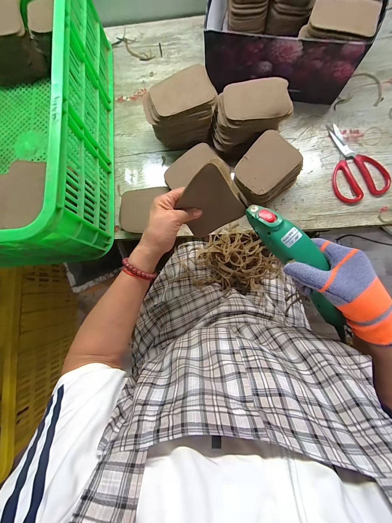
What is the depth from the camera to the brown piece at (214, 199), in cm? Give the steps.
Edges: (175, 208), (230, 176)
Physical size across the view: about 10.2 cm
Apparent size = sqrt((230 - 175)^2 + (208 - 176)^2) = 64 px
Focal length: about 200 px
Distance from the camera = focal length * physical size / apparent size = 200 * 10.2 / 64 = 31.9 cm
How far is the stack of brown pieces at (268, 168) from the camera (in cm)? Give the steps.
Edges: (295, 147), (246, 200)
Physical size across the view: about 15.1 cm
Apparent size = sqrt((295 - 246)^2 + (200 - 147)^2) = 72 px
Distance from the camera = focal length * physical size / apparent size = 200 * 15.1 / 72 = 41.9 cm
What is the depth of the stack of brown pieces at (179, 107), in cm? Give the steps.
Edges: (173, 74), (205, 142)
Physical size across the view: about 16.6 cm
Apparent size = sqrt((205 - 173)^2 + (142 - 74)^2) = 75 px
Distance from the camera = focal length * physical size / apparent size = 200 * 16.6 / 75 = 44.3 cm
